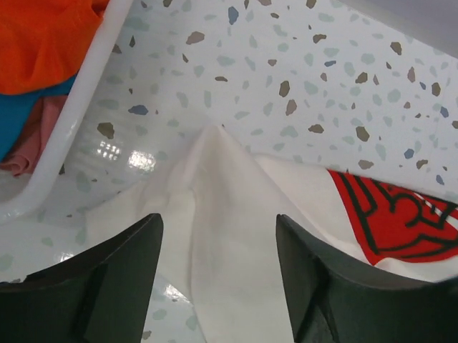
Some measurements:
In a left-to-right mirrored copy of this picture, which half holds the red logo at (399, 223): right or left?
left
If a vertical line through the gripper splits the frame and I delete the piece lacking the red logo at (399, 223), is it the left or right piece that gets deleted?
left
